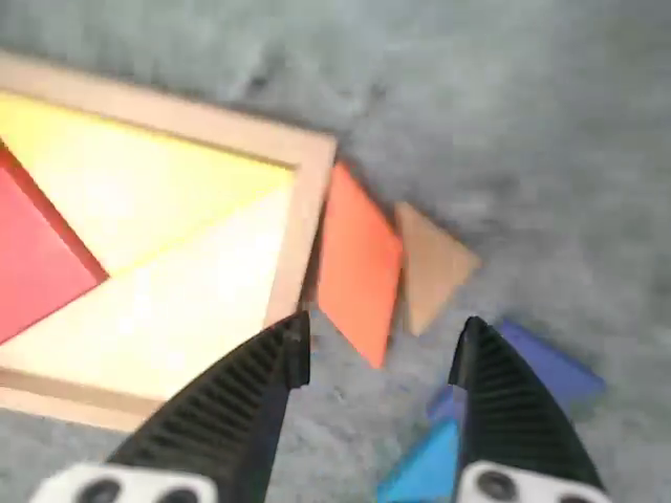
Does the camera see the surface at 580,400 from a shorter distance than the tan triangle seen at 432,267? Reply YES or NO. NO
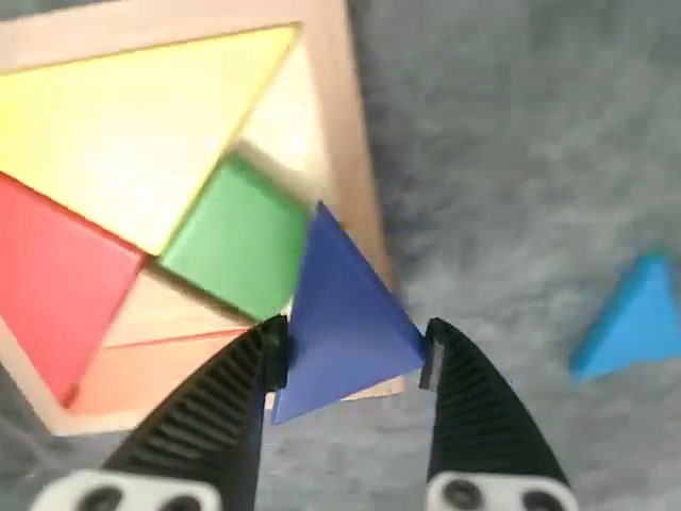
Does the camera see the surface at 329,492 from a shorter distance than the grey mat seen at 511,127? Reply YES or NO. NO
